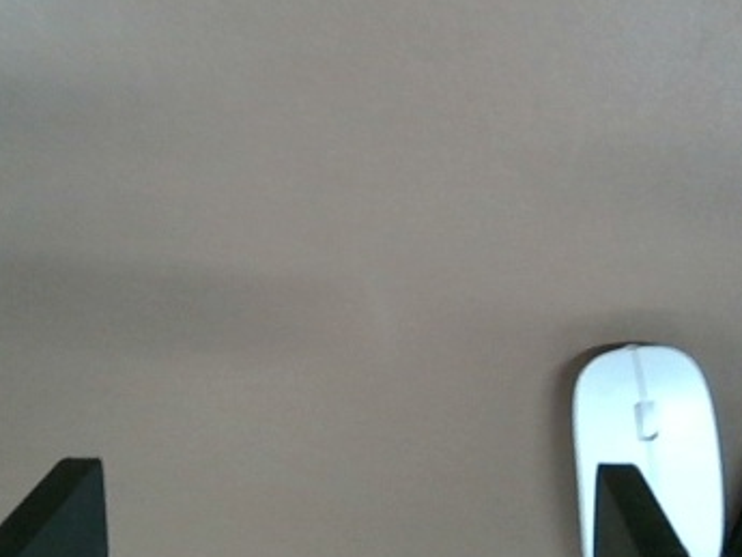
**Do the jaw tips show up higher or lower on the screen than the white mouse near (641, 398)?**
lower

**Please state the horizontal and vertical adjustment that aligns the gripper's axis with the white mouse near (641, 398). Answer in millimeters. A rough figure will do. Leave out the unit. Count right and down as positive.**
(104, 33)

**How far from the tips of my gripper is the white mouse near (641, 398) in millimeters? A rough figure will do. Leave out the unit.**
195

